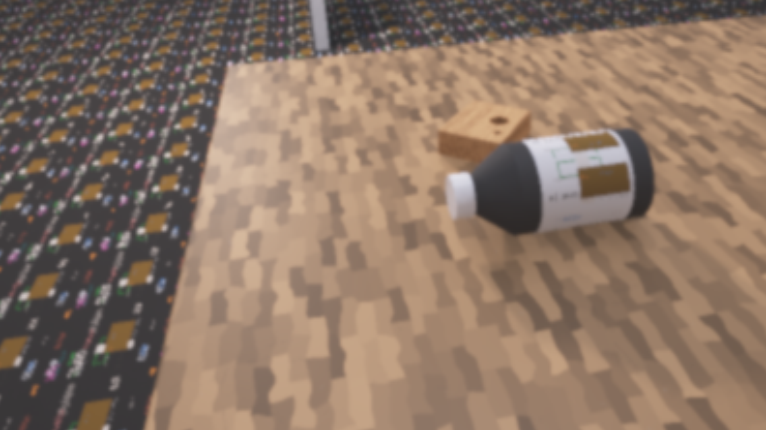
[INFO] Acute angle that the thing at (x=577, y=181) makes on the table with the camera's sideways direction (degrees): 8 deg
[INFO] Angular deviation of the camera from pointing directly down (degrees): 57 deg
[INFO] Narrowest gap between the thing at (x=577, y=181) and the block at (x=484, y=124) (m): 0.052 m
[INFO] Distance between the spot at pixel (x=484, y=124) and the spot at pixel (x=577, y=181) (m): 0.150 m
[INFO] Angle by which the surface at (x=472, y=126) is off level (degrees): 1 deg
